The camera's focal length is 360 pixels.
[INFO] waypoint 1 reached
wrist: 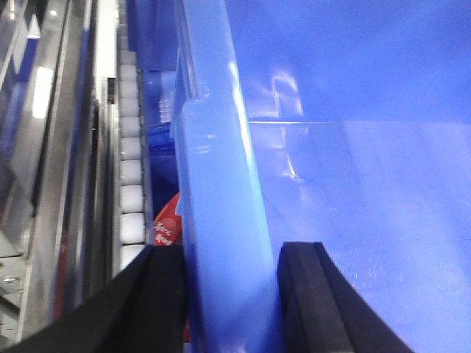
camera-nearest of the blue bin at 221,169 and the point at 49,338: point at 49,338
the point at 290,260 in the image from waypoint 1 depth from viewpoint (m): 0.090
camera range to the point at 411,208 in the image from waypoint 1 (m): 0.323
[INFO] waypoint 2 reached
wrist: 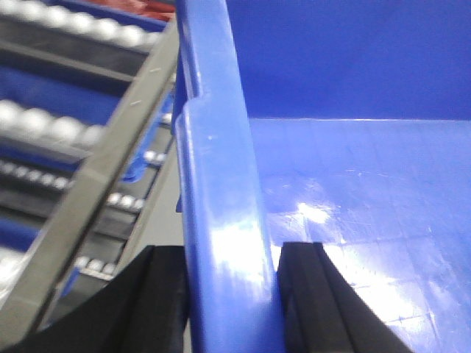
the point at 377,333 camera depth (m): 0.070
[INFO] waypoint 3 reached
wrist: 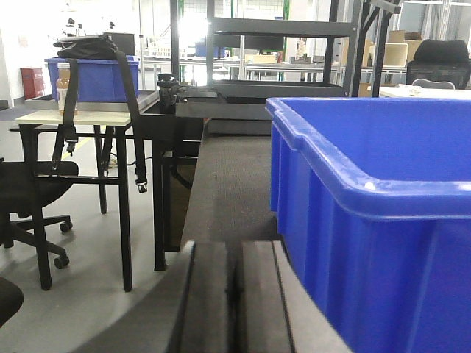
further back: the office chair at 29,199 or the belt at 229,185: office chair
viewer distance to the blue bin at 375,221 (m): 0.203
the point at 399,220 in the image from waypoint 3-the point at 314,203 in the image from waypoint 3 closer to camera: point at 399,220 in the image from waypoint 3
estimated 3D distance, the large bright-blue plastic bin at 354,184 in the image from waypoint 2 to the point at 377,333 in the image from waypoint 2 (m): 0.251
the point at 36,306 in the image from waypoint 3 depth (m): 1.488
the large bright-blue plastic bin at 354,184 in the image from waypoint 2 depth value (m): 0.308
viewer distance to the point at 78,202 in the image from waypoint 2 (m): 0.334
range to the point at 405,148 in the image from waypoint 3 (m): 0.535
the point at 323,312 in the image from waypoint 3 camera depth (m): 0.244
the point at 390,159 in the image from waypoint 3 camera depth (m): 0.535
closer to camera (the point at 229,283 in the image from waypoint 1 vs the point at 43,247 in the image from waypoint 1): point at 229,283 in the image from waypoint 1
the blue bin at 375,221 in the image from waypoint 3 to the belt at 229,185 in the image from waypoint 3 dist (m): 0.468
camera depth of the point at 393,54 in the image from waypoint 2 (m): 0.305
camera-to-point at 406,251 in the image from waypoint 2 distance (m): 0.291
